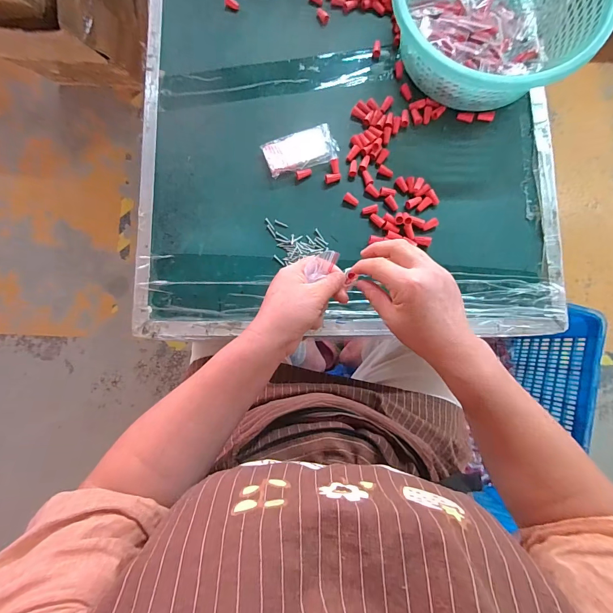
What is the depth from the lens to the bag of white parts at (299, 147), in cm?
49.9
